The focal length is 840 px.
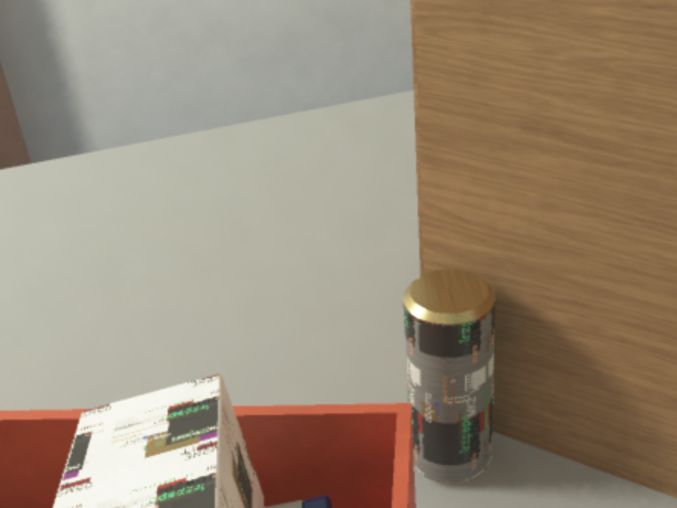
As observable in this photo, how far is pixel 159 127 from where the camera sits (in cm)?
262.0

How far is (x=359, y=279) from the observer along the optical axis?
737 mm

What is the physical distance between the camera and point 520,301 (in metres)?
0.497

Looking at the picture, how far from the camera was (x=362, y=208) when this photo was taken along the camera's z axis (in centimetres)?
84.5

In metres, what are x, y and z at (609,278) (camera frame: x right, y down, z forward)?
(0.150, 0.014, 0.452)

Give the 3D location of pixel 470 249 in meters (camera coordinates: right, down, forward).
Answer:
(0.079, -0.003, 0.500)

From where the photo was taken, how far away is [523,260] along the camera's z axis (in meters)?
0.481

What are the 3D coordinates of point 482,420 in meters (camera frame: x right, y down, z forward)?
(0.088, 0.101, 0.506)

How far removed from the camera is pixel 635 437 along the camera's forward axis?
1.628ft

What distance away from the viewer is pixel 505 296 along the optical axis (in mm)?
502

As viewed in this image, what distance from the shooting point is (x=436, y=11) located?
1.429 feet

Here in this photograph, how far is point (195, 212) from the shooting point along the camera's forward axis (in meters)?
0.862
